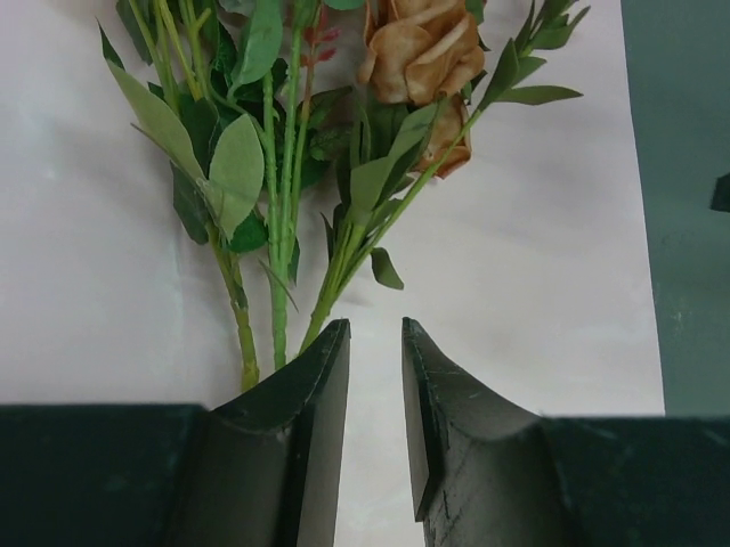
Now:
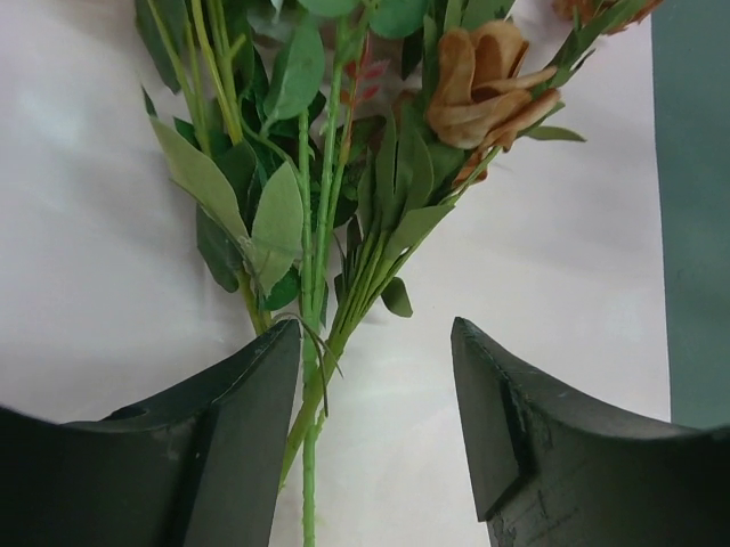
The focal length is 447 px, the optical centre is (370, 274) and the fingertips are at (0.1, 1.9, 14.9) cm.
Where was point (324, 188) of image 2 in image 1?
[287, 145]
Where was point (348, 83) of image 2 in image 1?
[305, 47]
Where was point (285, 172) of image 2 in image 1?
[244, 124]
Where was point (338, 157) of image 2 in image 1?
[300, 118]
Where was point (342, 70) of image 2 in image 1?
[300, 35]
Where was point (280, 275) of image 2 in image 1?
[240, 219]
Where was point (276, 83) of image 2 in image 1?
[241, 53]
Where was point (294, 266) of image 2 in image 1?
[259, 217]
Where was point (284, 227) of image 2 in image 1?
[244, 174]
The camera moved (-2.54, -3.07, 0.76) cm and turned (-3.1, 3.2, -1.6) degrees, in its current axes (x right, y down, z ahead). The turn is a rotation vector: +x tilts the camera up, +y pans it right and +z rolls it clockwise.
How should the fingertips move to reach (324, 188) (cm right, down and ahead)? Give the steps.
Match in image 1: (287, 145)
Lens distortion: small
Corrected for the turn = (287, 145) rotated by (3.1, -3.2, 1.6) degrees = (263, 114)
Shift in y = 114 - 188 = -74 px
Pixels from centre = 114 - 274 = -160 px
Depth = (focal length · move down - pixels from centre · move ahead) / shift = (447 · (-3.07) - (-160) · 0.76) / (-74) = (-1372.29 - (-121.6)) / (-74) = -1250.69 / (-74) = 16.9 cm
Right of the camera = (x - centre x) · depth / focal length = (324 - 370) · 16.9 / 447 = -1.7 cm
Down from the camera = (y - centre y) · depth / focal length = (188 - 274) · 16.9 / 447 = -3.3 cm
From the fingertips = (right, down, depth) - fingertips = (-1.7, -3.3, 16.9) - (0.1, 1.9, 14.9) = (-1.8, -5.2, 2.0) cm
Is that point where the fingertips would close? no
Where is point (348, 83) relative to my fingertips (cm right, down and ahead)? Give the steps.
Match in image 1: (305, 47)
Lens distortion: small
Corrected for the turn = (305, 47) rotated by (3.1, -3.2, 1.6) degrees = (284, 11)
Shift in y = 11 - 83 = -72 px
Pixels from centre = 11 - 274 = -263 px
Depth = (focal length · move down - pixels from centre · move ahead) / shift = (447 · (-3.07) - (-263) · 0.76) / (-72) = (-1372.29 - (-199.88)) / (-72) = -1172.41 / (-72) = 16.3 cm
Right of the camera = (x - centre x) · depth / focal length = (348 - 370) · 16.3 / 447 = -0.8 cm
Down from the camera = (y - centre y) · depth / focal length = (83 - 274) · 16.3 / 447 = -7.0 cm
From the fingertips = (right, down, depth) - fingertips = (-0.8, -7.0, 16.3) - (0.1, 1.9, 14.9) = (-0.9, -8.9, 1.4) cm
Is that point where the fingertips would close? no
